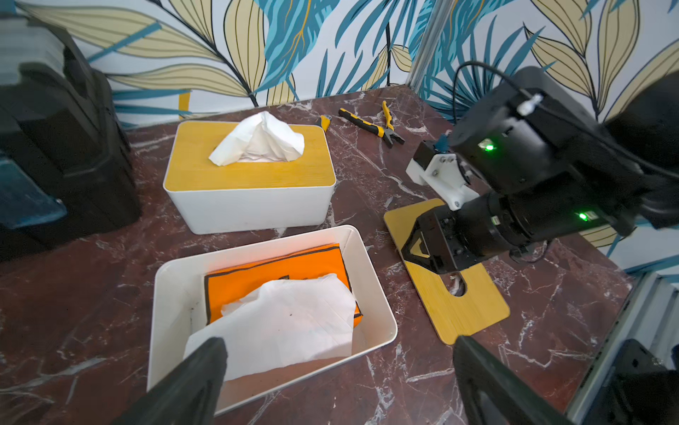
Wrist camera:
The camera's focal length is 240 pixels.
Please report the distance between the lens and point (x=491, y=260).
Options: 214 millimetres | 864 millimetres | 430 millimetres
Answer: 430 millimetres
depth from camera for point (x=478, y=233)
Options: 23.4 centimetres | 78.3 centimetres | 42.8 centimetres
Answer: 23.4 centimetres
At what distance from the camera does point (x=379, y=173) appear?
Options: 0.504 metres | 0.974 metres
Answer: 0.504 metres
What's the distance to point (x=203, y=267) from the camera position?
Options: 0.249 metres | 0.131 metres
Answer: 0.249 metres
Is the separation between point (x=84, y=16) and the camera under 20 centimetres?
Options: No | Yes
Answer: No
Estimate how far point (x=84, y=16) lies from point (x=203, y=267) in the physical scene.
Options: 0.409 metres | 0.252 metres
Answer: 0.409 metres
